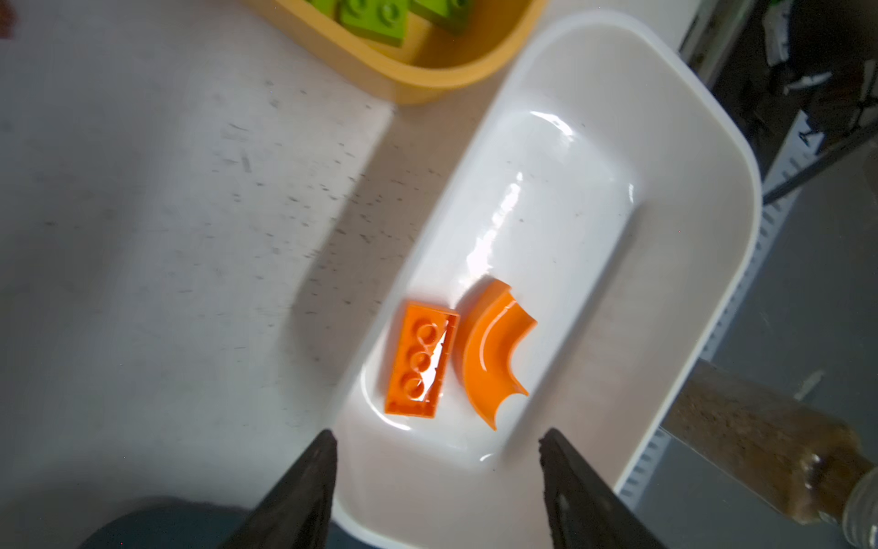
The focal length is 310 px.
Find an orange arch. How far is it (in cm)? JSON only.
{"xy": [495, 352], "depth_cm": 19.7}
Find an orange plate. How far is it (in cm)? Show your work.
Pixel: (422, 361)
Edges: (409, 416), (434, 305)
Size in pixels = √((434 − 409)² + (416 − 305)²) = 114 px
Actual size ≈ 6.6 cm
Distance from the camera = focal length × actual size ÷ size in pixels = 310 × 6.6 ÷ 114 = 17.9 cm
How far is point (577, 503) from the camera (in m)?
0.07
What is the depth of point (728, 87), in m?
0.22
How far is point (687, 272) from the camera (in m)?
0.19
